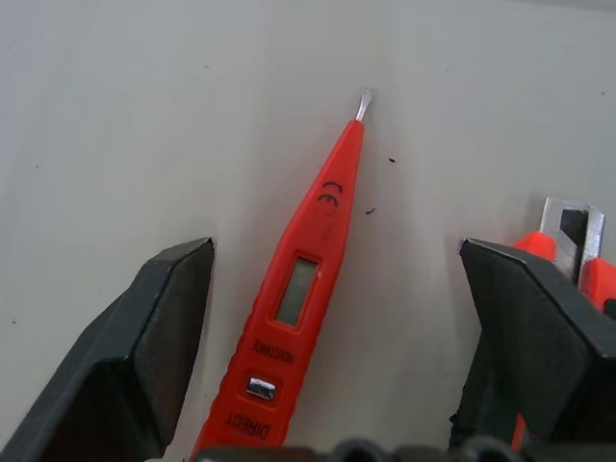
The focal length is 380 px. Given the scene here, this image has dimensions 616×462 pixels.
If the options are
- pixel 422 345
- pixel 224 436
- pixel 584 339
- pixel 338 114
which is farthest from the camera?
pixel 338 114

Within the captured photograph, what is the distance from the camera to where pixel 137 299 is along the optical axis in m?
0.067

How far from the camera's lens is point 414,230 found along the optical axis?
10.8 centimetres

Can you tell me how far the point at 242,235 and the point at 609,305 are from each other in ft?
0.302

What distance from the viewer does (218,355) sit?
0.323 feet

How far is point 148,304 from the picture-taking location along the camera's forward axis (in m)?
0.065

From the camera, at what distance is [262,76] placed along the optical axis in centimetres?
12.6

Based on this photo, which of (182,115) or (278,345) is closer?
(278,345)

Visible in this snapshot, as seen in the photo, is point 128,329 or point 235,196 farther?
point 235,196

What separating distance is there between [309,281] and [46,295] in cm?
6.9

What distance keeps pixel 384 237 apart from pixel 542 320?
0.155 feet

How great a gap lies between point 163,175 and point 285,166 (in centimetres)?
3.6

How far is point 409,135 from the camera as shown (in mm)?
121

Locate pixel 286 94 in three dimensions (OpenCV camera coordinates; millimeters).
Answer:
(-7, -46, 124)

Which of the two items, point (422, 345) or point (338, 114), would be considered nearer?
point (422, 345)

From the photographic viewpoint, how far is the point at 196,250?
8.9 cm

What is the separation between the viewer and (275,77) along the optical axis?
0.126 m

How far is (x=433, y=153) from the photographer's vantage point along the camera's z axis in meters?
0.119

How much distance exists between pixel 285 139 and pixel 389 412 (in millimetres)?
83

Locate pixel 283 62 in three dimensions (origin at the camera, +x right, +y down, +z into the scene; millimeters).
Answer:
(-8, -60, 129)

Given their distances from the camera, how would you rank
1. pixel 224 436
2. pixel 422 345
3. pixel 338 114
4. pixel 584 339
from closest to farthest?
1. pixel 584 339
2. pixel 224 436
3. pixel 422 345
4. pixel 338 114

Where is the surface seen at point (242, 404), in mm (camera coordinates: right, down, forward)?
(-14, 37, 82)
